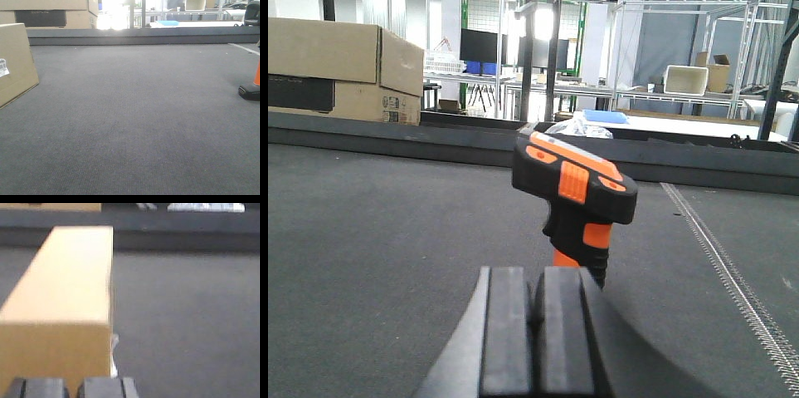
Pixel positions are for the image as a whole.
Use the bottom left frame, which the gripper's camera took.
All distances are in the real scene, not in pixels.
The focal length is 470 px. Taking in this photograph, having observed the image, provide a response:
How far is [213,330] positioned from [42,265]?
35.8 cm

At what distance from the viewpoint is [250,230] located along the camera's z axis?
983 millimetres

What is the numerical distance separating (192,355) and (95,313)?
336 millimetres

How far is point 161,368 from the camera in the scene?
50.9 centimetres

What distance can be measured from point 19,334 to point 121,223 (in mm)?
746

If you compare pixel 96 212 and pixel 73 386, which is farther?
pixel 96 212

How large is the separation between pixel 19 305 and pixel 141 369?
0.954 ft

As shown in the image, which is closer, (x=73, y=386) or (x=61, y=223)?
(x=73, y=386)

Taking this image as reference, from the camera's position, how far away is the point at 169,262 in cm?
89.9

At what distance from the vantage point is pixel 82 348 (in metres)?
0.22

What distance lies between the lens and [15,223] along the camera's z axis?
35.37 inches

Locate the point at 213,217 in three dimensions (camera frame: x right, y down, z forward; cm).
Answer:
(16.5, -16.7, 96.3)

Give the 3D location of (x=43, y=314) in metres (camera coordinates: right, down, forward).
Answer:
(-0.041, 0.007, 0.220)

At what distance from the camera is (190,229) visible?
0.96 m

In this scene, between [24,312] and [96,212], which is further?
[96,212]

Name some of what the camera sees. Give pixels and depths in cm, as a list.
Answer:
- package [55, 310]: 22.5 cm

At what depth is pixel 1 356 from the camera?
21.4cm

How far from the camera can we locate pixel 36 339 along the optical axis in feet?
0.70
